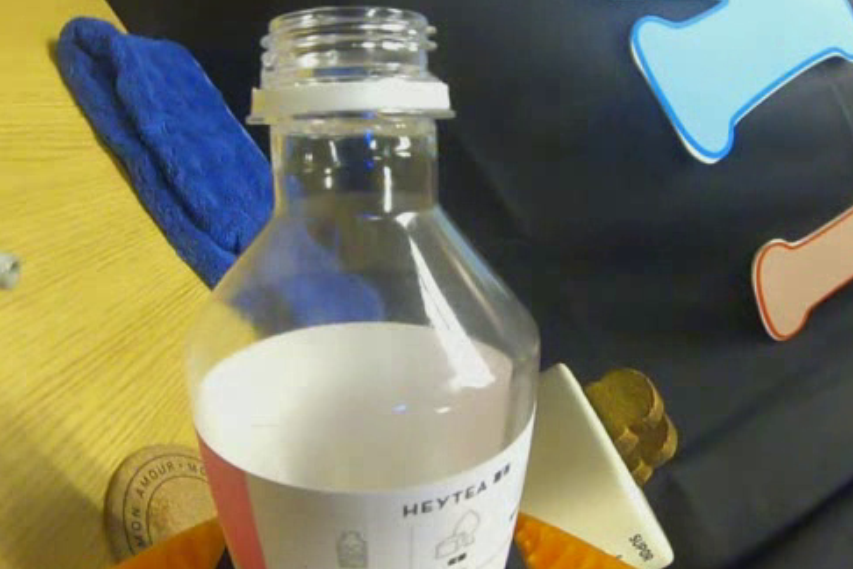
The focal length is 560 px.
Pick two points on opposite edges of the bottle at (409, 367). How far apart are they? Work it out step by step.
True span ≈ 5.7 cm
Endpoints: (188, 367), (537, 367)
Span in the image = 537 − 188 = 349 px
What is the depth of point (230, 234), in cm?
33.8
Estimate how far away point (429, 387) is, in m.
0.078
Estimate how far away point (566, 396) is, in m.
0.361
